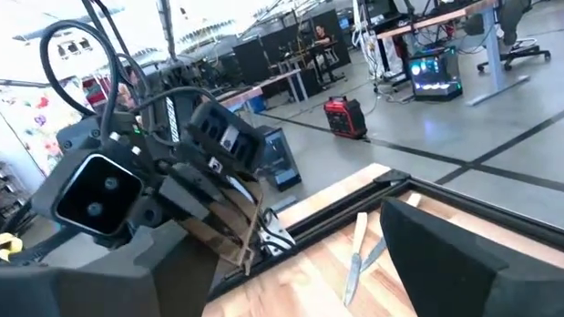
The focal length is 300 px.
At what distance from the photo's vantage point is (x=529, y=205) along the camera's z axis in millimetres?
1428

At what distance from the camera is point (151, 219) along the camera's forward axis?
201mm

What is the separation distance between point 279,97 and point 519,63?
343.2 cm

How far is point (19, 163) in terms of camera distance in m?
3.718

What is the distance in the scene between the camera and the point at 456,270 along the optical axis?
0.069 meters

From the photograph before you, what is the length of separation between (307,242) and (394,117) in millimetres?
2969

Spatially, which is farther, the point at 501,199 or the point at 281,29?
the point at 281,29

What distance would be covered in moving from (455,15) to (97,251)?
3869mm

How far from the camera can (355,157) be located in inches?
105.91

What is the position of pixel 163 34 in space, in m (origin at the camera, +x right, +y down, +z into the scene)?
(-1.704, -1.790, 4.209)

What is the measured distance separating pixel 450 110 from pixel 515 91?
545 mm

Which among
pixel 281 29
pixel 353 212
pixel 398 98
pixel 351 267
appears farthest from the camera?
pixel 281 29

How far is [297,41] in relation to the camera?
479.0cm

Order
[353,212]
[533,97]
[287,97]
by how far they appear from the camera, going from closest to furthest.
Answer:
[353,212] → [533,97] → [287,97]

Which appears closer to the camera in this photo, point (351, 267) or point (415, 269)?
point (415, 269)

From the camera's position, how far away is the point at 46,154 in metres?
3.631

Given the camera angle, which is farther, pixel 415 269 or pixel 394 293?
pixel 394 293

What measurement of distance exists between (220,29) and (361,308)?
4.751 metres

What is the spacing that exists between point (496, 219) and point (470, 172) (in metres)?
1.615

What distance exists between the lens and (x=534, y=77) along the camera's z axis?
2803 millimetres

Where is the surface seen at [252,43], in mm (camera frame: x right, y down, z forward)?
(-460, -1815, 4643)

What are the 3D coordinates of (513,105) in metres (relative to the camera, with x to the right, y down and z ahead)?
(1.908, -0.440, 2.447)

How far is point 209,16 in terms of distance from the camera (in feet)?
14.537
